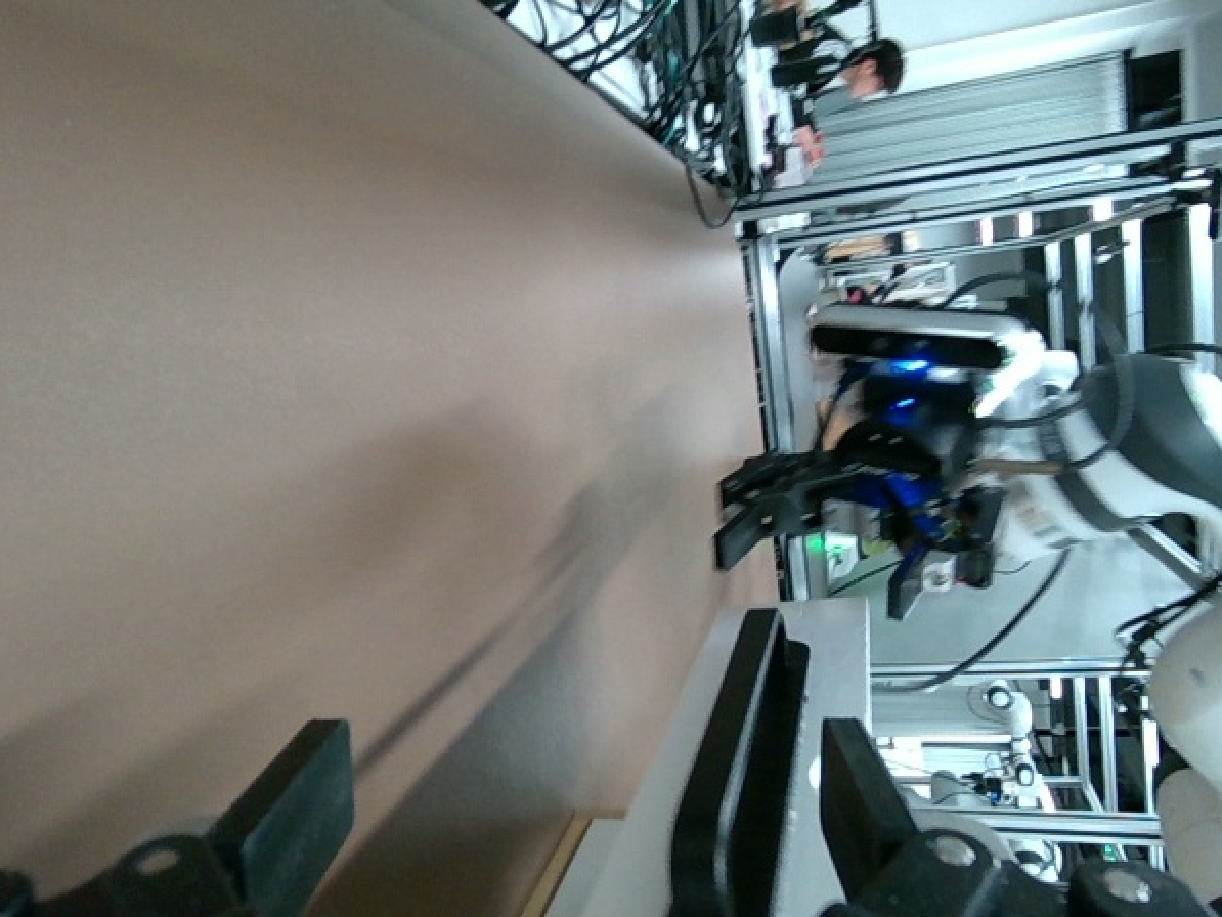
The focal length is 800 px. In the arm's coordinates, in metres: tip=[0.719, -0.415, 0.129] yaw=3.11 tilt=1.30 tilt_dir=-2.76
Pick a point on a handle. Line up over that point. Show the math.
Handle: pixel (739, 756)
Going straight down, the gripper lands at: (105, 732)
Error right in the image ≈ 0.069 m
Error up in the image ≈ -0.010 m
Image right, in the arm's axes = (cos(yaw), sin(yaw)) = (cos(3.11), sin(3.11)) = (-1.000, 0.032)
Image up, in the arm's axes = (-sin(yaw), cos(yaw)) = (-0.032, -1.000)
Move = error right * image right + error up * image up = 0.069 * (-1.000, 0.032) + (-0.010) * (-0.032, -1.000) = (-0.069, 0.012) m
Target = tip + move = (0.719, -0.415) + (-0.069, 0.012) = (0.650, -0.403) m
Length of the move = sqrt((-0.069)^2 + 0.012^2) = 0.070 m
Lined up already (within 0.02 m)? 0.070 >= 0.02, so no
